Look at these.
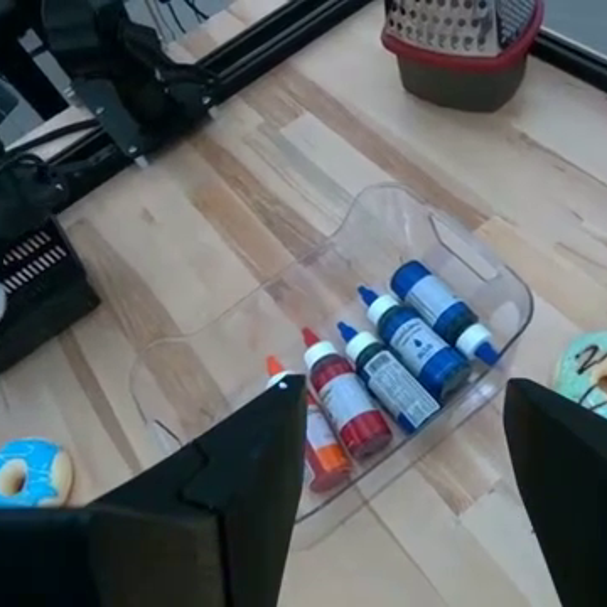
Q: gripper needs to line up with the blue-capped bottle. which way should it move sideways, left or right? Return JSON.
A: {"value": "right"}
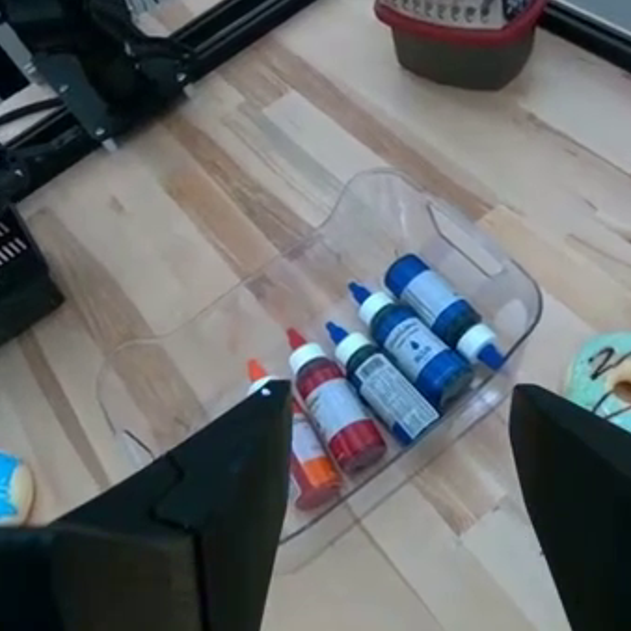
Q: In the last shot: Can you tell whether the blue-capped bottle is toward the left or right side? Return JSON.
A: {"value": "right"}
